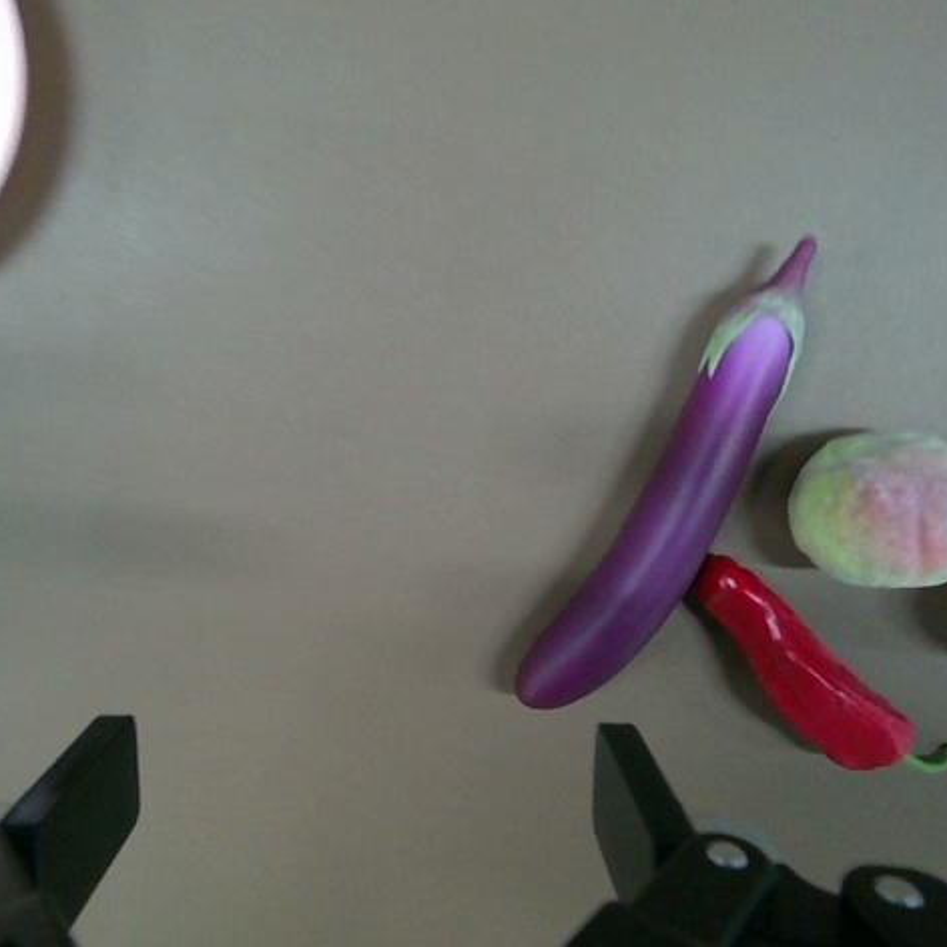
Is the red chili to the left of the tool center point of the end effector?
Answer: no
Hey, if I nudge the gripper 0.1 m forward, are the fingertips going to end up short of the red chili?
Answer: yes
